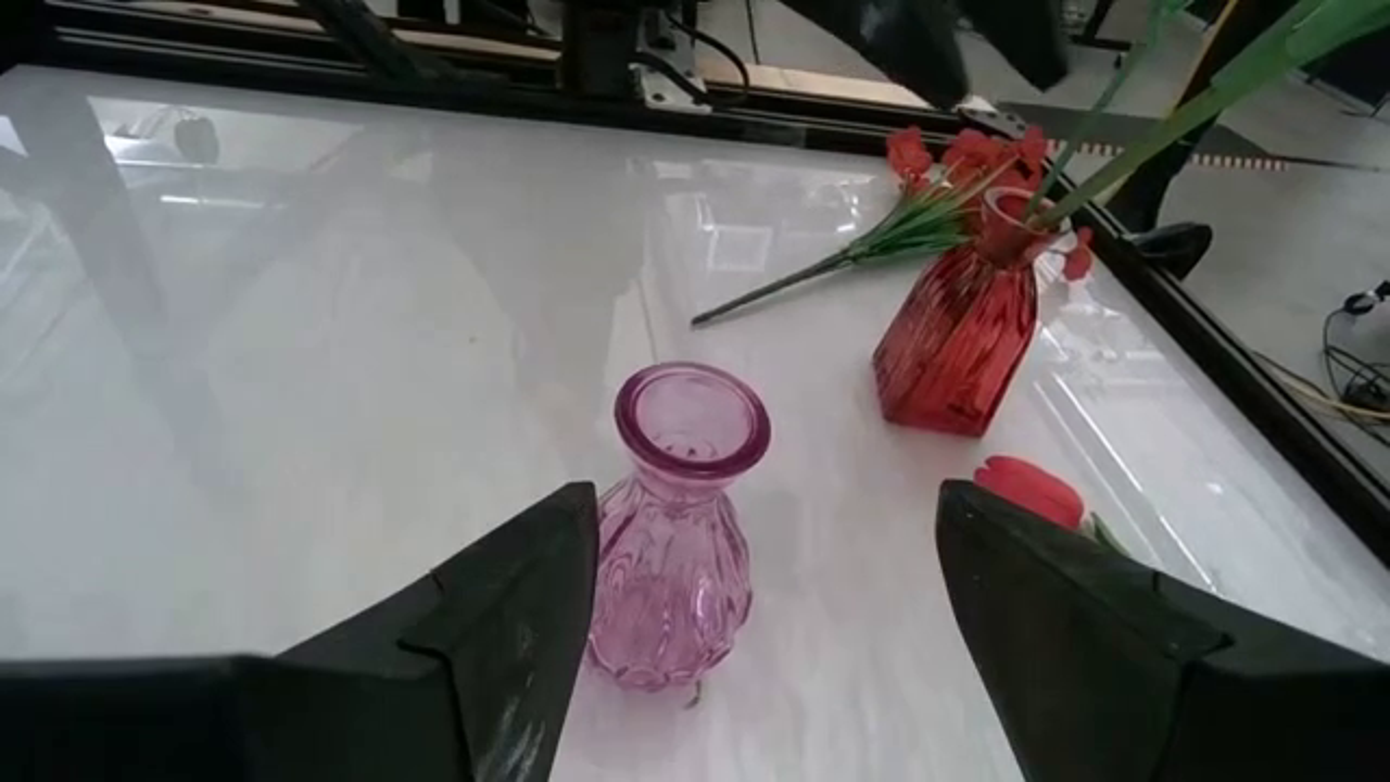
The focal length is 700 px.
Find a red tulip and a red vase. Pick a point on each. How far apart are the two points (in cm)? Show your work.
Red tulip: pixel (1011, 476), depth: about 31.6 cm
Red vase: pixel (958, 337), depth: about 31.2 cm
Offset across the image: about 6.7 cm
Depth offset = 31.6 - 31.2 = 0.4 cm
Distance = sqrt(offset across the image^2 + depth offset^2) = sqrt(6.7^2 + 0.4^2) = 6.7 cm
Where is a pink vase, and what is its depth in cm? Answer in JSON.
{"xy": [674, 596], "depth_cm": 19.0}
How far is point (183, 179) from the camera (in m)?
0.384
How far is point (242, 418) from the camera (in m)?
0.279
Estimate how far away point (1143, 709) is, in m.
0.063
